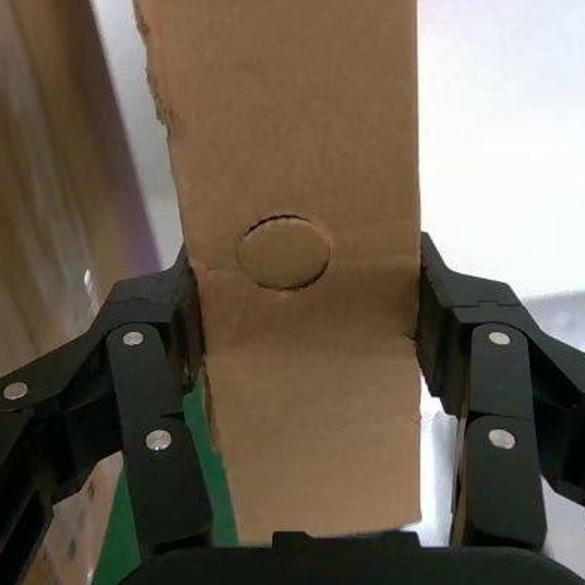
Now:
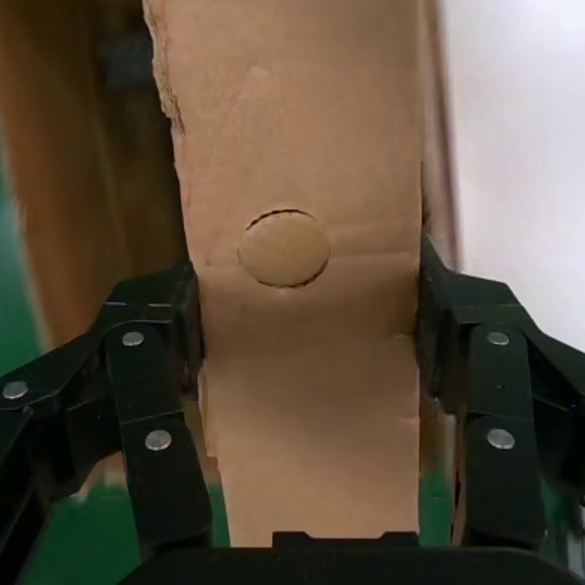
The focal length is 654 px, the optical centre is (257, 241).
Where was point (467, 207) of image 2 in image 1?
[156, 165]
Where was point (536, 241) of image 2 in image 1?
hidden
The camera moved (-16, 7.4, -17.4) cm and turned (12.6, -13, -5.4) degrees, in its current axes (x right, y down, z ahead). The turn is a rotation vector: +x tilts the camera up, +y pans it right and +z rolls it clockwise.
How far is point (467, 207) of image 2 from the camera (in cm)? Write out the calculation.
Match in image 1: (156, 165)
Lens distortion: small
With the camera's turn undone = (156, 165) rotated by (-12.6, 13, 5.4) degrees = (306, 308)
Disparity in x = 306 - 467 = -161 px
Pixels from centre = 306 - 257 = 49 px
Depth = (focal length × move right - pixels from centre × move ahead) / disparity = (654 × (-16) - 49 × (-17.4)) / (-161) = (-10464 - (-852.6)) / (-161) = -9611.4 / (-161) = 59.7 cm
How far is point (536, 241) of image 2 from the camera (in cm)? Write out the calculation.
Match in image 1: hidden, so can't triangulate
Depth by eye ≈ 58.8 cm
